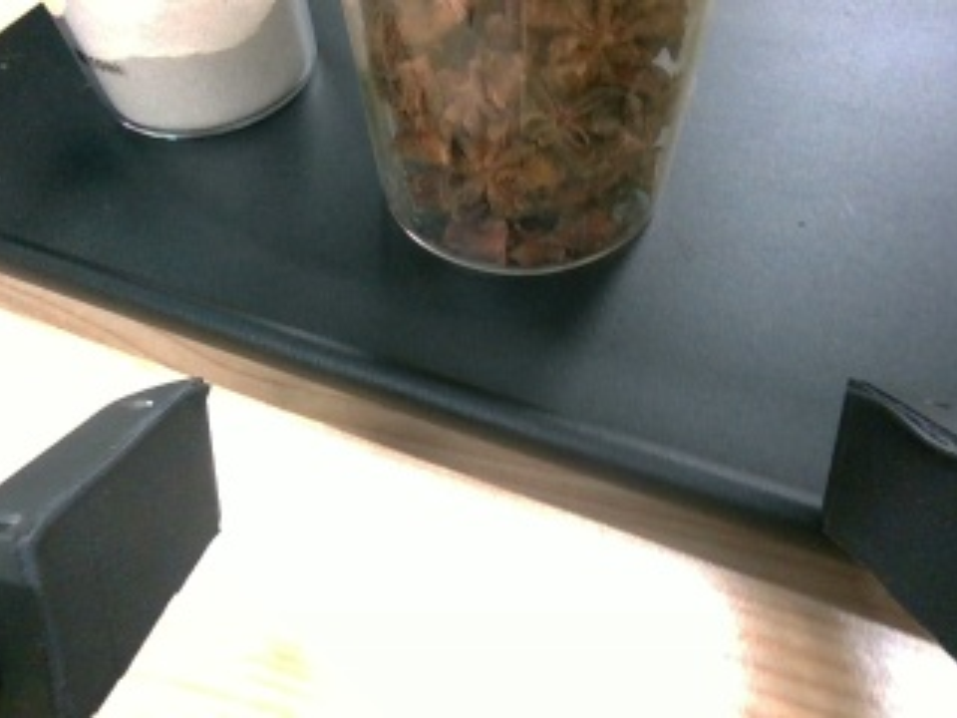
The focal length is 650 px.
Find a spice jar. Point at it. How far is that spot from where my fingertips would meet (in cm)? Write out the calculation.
Where the fingertips would meet: at (516, 396), depth ~ 11.2 cm
Spice jar: at (524, 94), depth ~ 10.5 cm
Ahead = object depth - fingertip depth = 10.5 - 11.2 = -0.7 cm
Right of the fingertips ~ 0.1 cm
Down from the fingertips ~ -4.9 cm
Total distance = sqrt(ahead**2 + right**2 + down**2) = sqrt((-0.7)**2 + 0.1**2 + (-4.9)**2) = 5.0 cm
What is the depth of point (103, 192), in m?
0.154
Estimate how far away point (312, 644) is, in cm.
10.5
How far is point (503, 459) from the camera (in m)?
0.122
